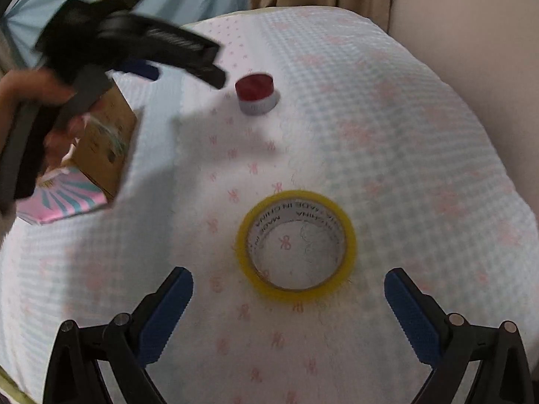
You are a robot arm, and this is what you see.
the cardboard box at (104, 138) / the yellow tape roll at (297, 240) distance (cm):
29
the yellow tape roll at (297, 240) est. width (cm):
9
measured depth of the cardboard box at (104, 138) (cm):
23
